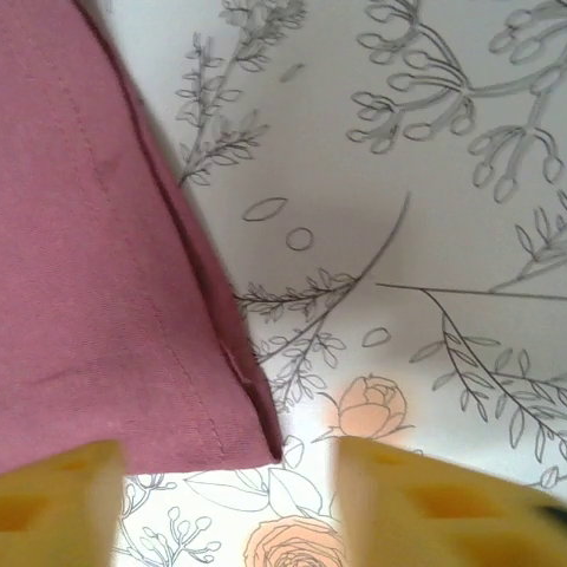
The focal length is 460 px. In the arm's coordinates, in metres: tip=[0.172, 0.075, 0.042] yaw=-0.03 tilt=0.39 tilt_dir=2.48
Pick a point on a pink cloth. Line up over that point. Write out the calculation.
Pink cloth: at (37, 298)
Spot straight below the gripper: (265, 390)
Offset right in the picture ≈ -0.069 m
Offset up in the picture ≈ 0.023 m
Picture right, in the arm's axes = (cos(yaw), sin(yaw)) = (cos(-0.03), sin(-0.03)) = (1.000, -0.030)
Picture up, in the arm's axes = (-sin(yaw), cos(yaw)) = (0.030, 1.000)
Move = offset right × picture right + offset up × picture up = -0.069 × (1.000, -0.030) + 0.023 × (0.030, 1.000) = (-0.068, 0.025) m
New position = tip + move = (0.172, 0.075) + (-0.068, 0.025) = (0.104, 0.100) m
Length of the move = √((-0.068)² + 0.025²) = 0.072 m
Lined up before moving (within 0.02 m)? 0.072 ≥ 0.02, so no
